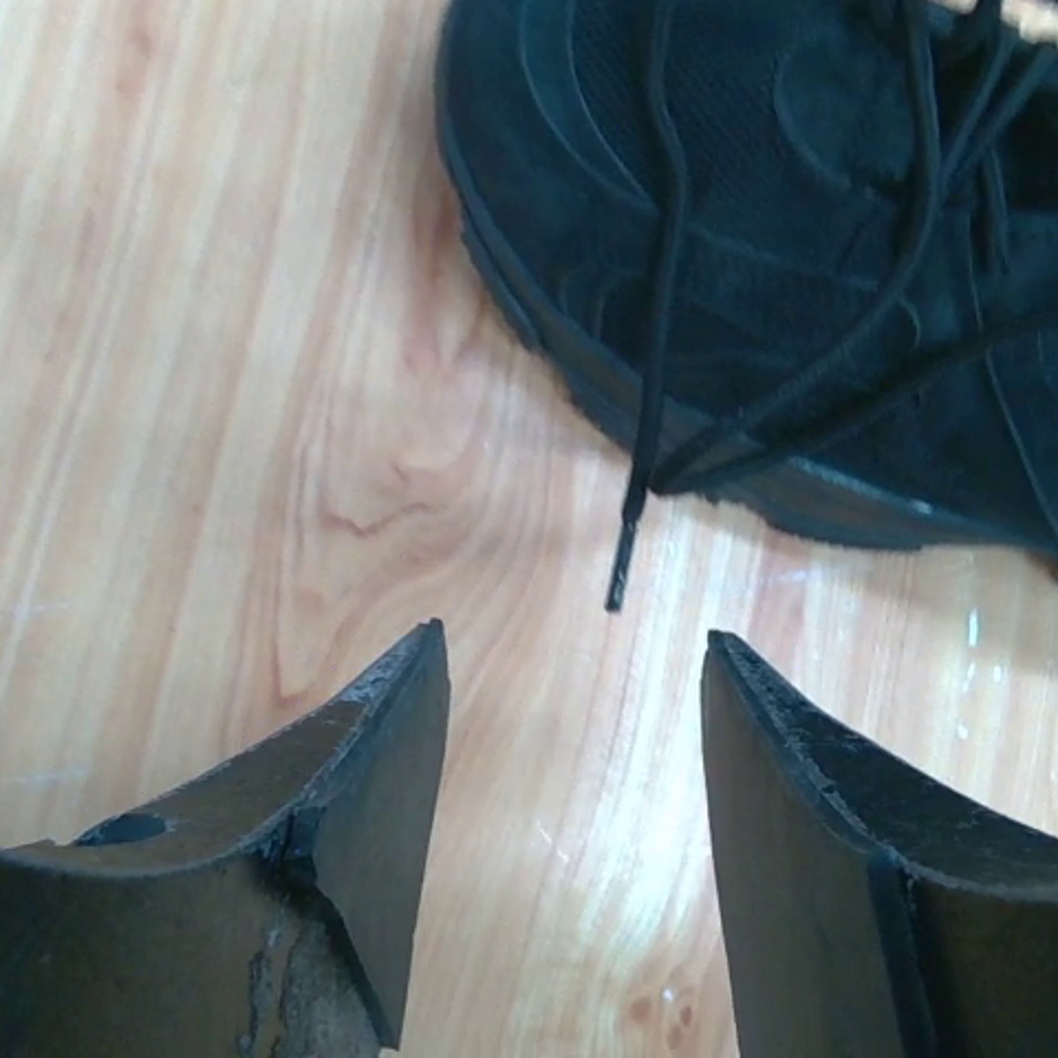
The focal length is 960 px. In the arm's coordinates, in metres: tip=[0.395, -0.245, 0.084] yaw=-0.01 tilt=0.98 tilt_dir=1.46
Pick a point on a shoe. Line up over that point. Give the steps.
Shoe: pixel (953, 287)
Where the gripper would land: (527, 639)
Error right in the image ~ 0.068 m
Error up in the image ~ 0.065 m
Image right, in the arm's axes = (cos(yaw), sin(yaw)) = (cos(-0.01), sin(-0.01)) = (1.000, -0.010)
Image up, in the arm's axes = (-sin(yaw), cos(yaw)) = (0.010, 1.000)
Move = error right * image right + error up * image up = 0.068 * (1.000, -0.010) + 0.065 * (0.010, 1.000) = (0.069, 0.064) m
Goal = tip + move = (0.395, -0.245) + (0.069, 0.064) = (0.464, -0.181) m
Distance to move = sqrt(0.069**2 + 0.064**2) = 0.094 m
Lined up already (within 0.02 m)? 0.094 >= 0.02, so no
